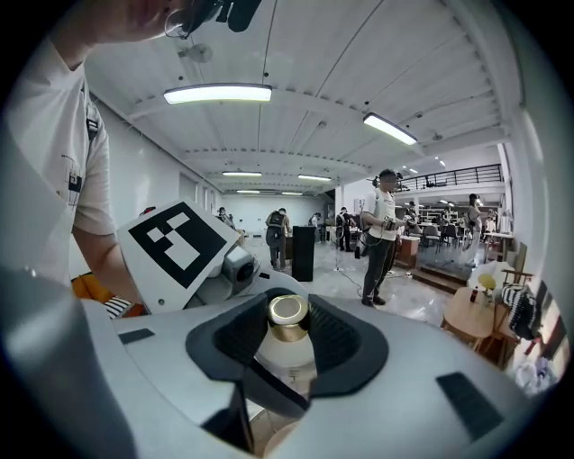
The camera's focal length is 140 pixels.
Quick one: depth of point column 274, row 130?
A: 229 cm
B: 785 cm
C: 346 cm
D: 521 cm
A
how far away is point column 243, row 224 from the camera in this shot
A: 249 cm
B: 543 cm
B
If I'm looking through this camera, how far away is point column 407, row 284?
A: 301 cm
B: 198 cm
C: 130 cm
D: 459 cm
B
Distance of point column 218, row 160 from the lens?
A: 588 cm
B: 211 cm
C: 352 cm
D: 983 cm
C
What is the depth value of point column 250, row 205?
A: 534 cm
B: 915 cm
A
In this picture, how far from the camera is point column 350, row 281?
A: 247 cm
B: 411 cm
A
